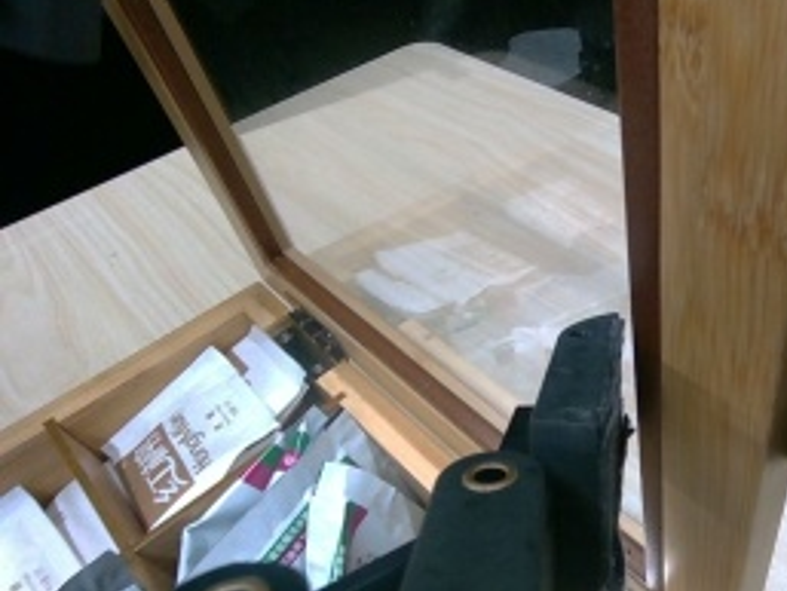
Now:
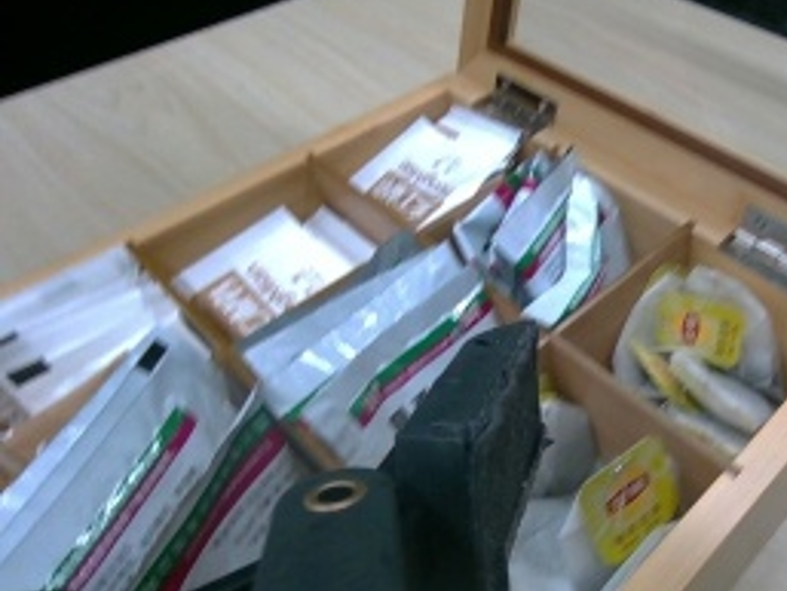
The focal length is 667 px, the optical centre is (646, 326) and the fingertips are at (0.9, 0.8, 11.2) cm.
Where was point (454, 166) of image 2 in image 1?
[230, 418]
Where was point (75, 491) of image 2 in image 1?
out of view
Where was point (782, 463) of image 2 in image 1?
out of view
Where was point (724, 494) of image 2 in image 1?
out of view
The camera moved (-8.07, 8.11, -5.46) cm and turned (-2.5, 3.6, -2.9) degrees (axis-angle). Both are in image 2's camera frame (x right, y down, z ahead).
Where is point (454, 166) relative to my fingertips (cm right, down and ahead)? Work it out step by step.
Same point in image 1: (230, 418)
Lens distortion: small
Corrected for the turn = (230, 418) rotated by (2.5, -3.6, 2.9) degrees = (168, 369)
Shift in x = 168 - 454 = -286 px
Pixels from centre = 168 - 646 = -478 px
Depth = (focal length * move right - pixels from centre * move ahead) / shift = (667 * (-8.07) - (-478) * (-5.46)) / (-286) = (-5382.69 - 2609.88) / (-286) = -7992.57 / (-286) = 27.9 cm
Right of the camera = (x - centre x) * depth / focal length = (454 - 646) * 27.9 / 667 = -8.0 cm
Down from the camera = (y - centre y) * depth / focal length = (166 - 326) * 27.9 / 667 = -6.7 cm
From the fingertips = (right, down, depth) - fingertips = (-8.0, -6.7, 27.9) - (0.9, 0.8, 11.2) = (-8.9, -7.5, 16.7) cm
Would the fingertips close on that exact spot? no
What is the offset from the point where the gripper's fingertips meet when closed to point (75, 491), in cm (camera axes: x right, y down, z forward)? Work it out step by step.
Same point in image 1: out of view, so can't triangulate
Depth by eye ≈ 16.0 cm
Right of the camera ≈ -13.9 cm
Down from the camera ≈ 4.0 cm
From the fingertips = (right, down, depth) - fingertips = (-13.9, 4.0, 16.0) - (0.9, 0.8, 11.2) = (-14.8, 3.2, 4.8) cm
Would the fingertips close on that exact spot? no
